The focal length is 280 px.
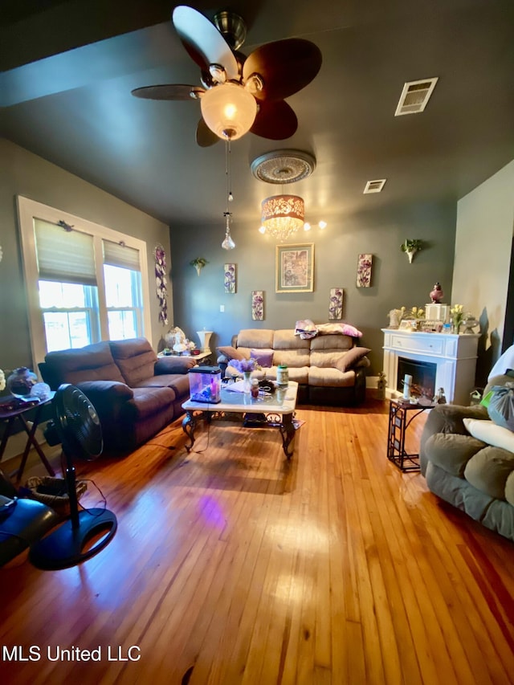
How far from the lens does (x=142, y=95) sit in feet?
4.51

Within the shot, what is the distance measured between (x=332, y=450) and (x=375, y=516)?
82 cm

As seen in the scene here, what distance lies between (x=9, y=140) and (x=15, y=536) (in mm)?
2951

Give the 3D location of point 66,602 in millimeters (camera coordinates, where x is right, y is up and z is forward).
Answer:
(-854, -1165, 1244)

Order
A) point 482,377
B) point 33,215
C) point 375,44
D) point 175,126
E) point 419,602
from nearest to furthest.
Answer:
1. point 419,602
2. point 375,44
3. point 175,126
4. point 33,215
5. point 482,377

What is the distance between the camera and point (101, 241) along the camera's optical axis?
338cm

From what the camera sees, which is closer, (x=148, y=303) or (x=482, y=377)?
(x=482, y=377)

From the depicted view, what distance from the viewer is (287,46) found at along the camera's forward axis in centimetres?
112

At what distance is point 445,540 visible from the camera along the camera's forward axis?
1.56 metres

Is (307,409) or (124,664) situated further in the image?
(307,409)

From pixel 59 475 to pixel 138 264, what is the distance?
2893 millimetres

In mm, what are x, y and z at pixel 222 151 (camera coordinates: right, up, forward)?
(-308, 1688, 2453)

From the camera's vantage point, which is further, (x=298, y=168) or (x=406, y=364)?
(x=406, y=364)

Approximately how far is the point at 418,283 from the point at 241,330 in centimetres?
283

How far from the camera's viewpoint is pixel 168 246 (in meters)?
4.91

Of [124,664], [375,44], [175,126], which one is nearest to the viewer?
[124,664]

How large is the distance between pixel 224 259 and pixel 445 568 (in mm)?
4540

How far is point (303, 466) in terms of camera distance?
2299 millimetres

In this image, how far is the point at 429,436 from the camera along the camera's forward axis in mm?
1987

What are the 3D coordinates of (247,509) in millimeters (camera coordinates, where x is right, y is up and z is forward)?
(-60, -1085, 1805)

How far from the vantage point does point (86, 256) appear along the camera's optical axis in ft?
10.5

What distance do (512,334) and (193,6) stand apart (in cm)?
365

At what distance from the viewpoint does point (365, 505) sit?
6.02 ft
